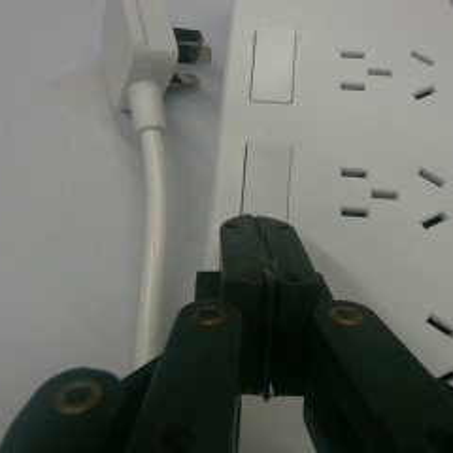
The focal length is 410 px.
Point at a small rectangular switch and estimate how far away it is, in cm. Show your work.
Location: (276, 40)
Opposite edges: (254, 63), (294, 66)
Size in pixels = √((294 - 254)² + (66 - 63)²) = 40 px
True size ≈ 1.3 cm
Depth = focal length · true size / size in pixels = 410 · 1.3 / 40 = 13.3 cm
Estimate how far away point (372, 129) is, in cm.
12.9
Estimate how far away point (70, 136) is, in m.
0.160
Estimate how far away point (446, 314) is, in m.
0.111
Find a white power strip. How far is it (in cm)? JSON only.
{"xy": [355, 146], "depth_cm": 12.7}
